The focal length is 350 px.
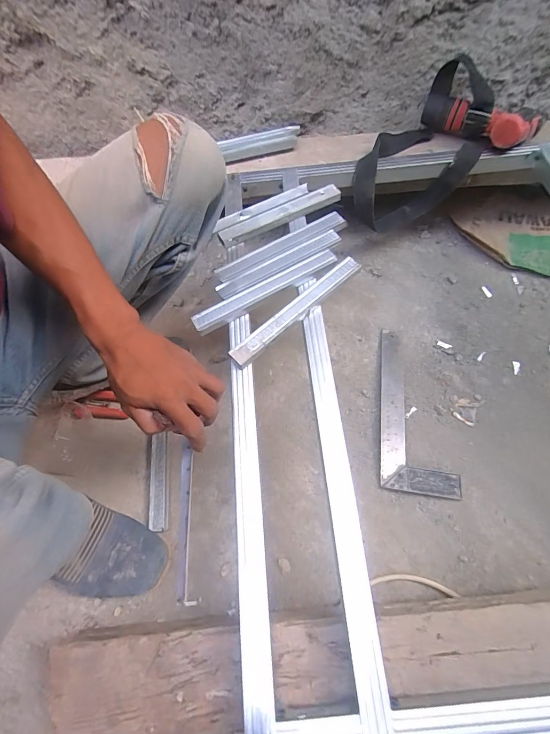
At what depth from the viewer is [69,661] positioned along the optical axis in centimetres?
36.8

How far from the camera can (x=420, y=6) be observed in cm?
64.3

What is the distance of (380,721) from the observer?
31.0cm

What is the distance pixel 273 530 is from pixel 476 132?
83.8cm

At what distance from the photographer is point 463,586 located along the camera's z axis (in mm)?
481

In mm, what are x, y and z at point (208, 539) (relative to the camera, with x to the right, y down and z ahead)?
(-93, 242, 491)

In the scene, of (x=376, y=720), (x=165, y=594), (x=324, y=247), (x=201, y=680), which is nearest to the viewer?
(x=376, y=720)

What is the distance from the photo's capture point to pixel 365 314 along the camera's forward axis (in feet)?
2.31

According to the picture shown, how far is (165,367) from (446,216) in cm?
79.1

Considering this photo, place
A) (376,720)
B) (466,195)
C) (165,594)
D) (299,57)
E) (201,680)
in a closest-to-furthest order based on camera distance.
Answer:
(376,720) → (201,680) → (165,594) → (299,57) → (466,195)

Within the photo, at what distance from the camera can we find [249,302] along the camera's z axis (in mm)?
493

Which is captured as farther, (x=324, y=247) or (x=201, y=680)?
(x=324, y=247)

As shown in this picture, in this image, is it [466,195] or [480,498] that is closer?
[480,498]

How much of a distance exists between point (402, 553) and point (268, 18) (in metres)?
0.93

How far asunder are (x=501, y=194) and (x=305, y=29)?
22.07 inches

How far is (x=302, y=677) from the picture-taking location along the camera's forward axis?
35.5 cm

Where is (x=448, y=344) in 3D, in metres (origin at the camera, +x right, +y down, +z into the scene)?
(0.348, -0.044, 0.700)

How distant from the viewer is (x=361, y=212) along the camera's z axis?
689 millimetres

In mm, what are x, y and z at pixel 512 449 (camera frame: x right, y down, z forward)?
(409, 142, 601)

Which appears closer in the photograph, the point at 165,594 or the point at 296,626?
the point at 296,626

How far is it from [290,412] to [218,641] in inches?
13.08

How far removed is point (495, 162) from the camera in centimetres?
67.3

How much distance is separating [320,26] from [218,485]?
80.4 centimetres
